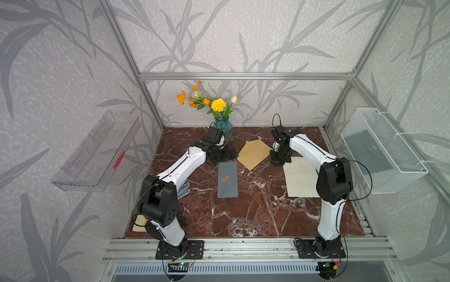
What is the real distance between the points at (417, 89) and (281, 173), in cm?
66.5
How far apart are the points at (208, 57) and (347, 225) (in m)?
1.083
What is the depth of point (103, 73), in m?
0.738
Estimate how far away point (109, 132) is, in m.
0.770
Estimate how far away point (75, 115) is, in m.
0.612
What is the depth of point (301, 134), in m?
0.678
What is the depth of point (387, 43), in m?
0.779
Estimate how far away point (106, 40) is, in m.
0.752
